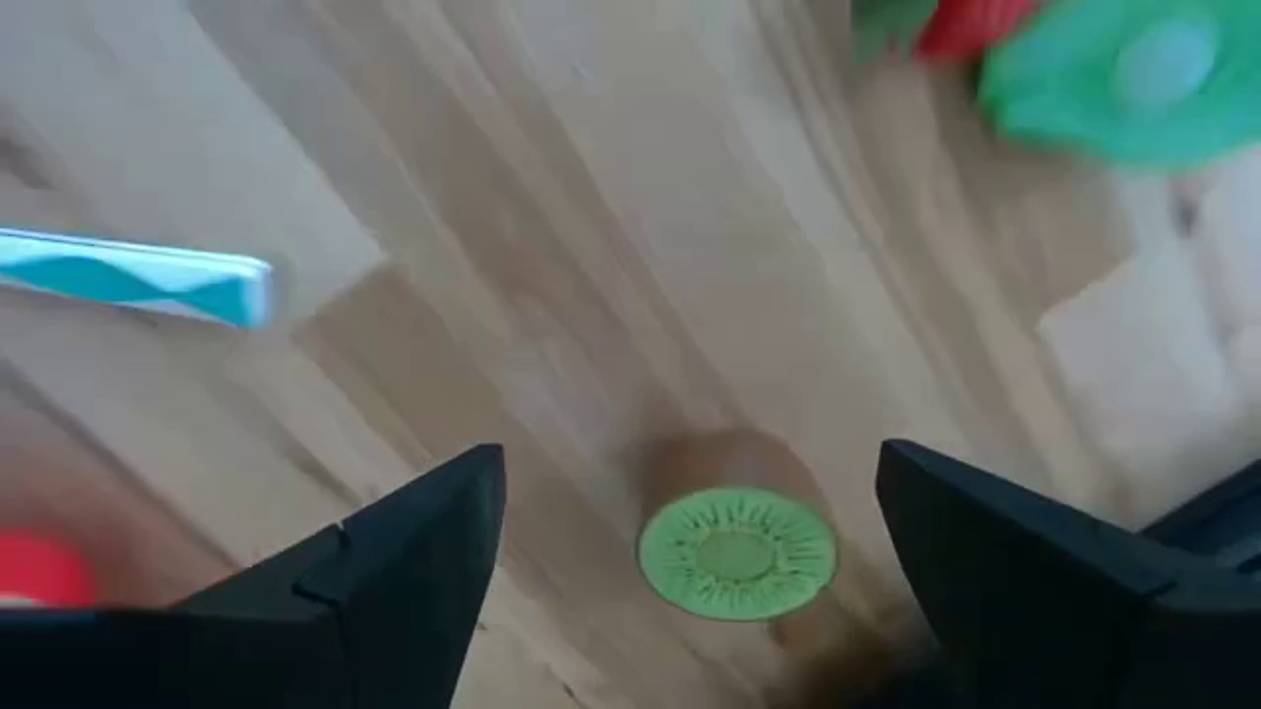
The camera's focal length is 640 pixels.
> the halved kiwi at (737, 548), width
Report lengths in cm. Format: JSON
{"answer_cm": 4.7}
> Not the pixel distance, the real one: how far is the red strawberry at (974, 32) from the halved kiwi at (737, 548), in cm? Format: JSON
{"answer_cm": 12.4}
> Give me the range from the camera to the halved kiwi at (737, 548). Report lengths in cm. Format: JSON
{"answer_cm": 15.2}
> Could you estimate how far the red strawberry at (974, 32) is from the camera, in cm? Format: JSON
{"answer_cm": 13.1}
